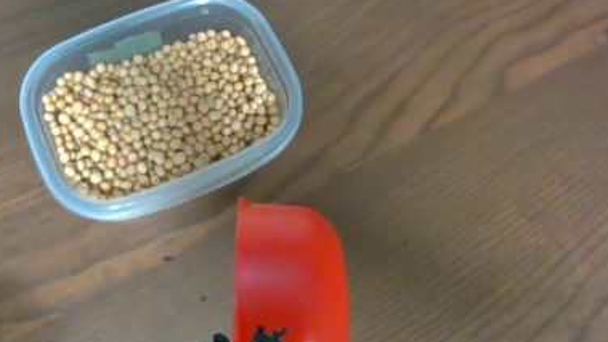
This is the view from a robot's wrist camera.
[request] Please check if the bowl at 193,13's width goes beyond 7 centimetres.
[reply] yes
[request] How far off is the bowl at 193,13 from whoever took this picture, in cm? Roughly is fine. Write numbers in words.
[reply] thirty-three centimetres
